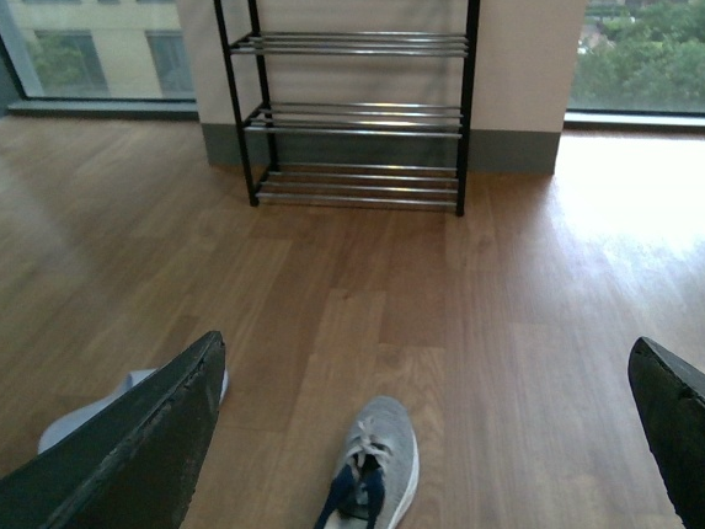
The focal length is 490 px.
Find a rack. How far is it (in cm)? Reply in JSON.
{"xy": [378, 183], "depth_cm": 123.0}
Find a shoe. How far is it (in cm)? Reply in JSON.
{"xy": [375, 482], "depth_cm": 50.3}
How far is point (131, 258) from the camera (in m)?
0.959
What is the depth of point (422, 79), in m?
1.189
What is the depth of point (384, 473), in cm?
51.3
